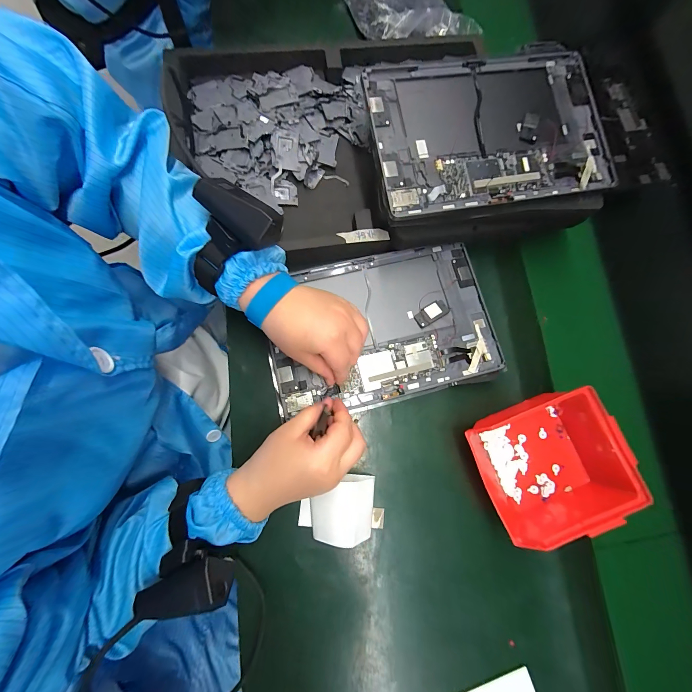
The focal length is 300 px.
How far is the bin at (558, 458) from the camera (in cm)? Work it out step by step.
Edge pixels: (534, 396), (593, 537)
Actual span ~ 16.3 cm
Span in the image = sqrt((593 - 534)**2 + (537 - 396)**2) = 153 px
Depth = focal length * actual span / span in the image = 300 * 16.3 / 153 = 32.0 cm
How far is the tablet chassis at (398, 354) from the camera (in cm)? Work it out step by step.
Edge pixels: (269, 363), (486, 308)
Actual span ~ 25.9 cm
Span in the image = sqrt((486 - 269)**2 + (363 - 308)**2) = 224 px
Depth = focal length * actual span / span in the image = 300 * 25.9 / 224 = 34.7 cm
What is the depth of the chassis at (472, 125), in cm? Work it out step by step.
Edge pixels: (374, 145), (597, 112)
Actual span ~ 24.4 cm
Span in the image = sqrt((597 - 374)**2 + (145 - 112)**2) = 225 px
Depth = focal length * actual span / span in the image = 300 * 24.4 / 225 = 32.5 cm
